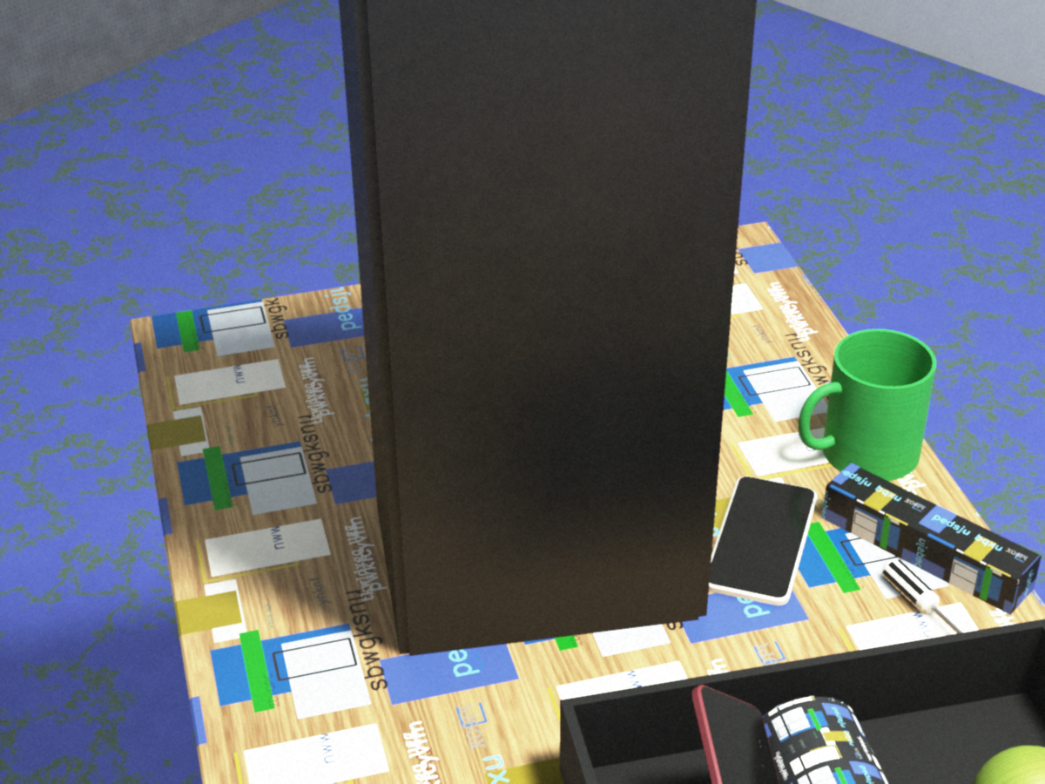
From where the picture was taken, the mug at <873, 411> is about 1.51 m away.
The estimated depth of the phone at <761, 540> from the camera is 1.48 m.
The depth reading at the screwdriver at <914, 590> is 1.42 m.
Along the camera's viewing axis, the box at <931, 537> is 1.44 m out.
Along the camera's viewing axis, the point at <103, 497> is 2.93 m out.
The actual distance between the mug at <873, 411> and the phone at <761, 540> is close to 0.15 m.
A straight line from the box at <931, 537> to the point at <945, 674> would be 0.16 m long.
